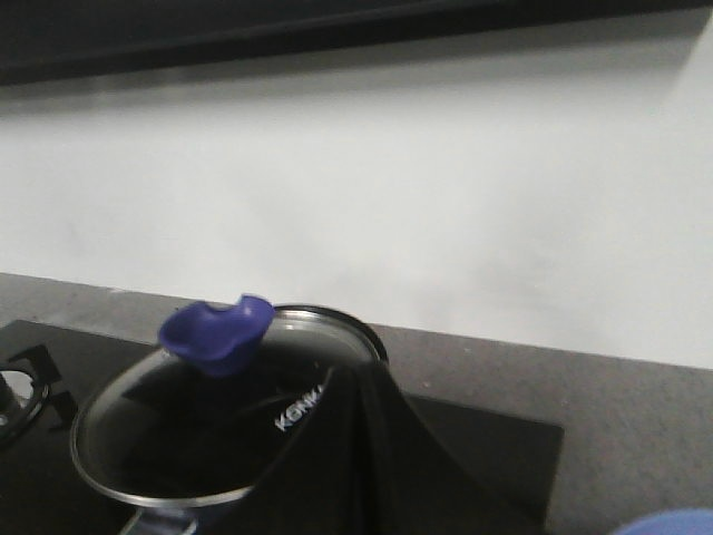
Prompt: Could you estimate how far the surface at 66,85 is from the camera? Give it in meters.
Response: The surface at 66,85 sits about 0.585 m away.

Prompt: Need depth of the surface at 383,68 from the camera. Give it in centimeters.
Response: Roughly 46.5 cm.

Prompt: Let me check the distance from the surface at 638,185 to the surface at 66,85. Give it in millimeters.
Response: Straight line: 569 mm.

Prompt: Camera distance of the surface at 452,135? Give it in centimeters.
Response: 47.2 cm, roughly.

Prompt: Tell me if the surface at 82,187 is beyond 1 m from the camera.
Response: Nope.

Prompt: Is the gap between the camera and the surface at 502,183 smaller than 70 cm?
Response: Yep.

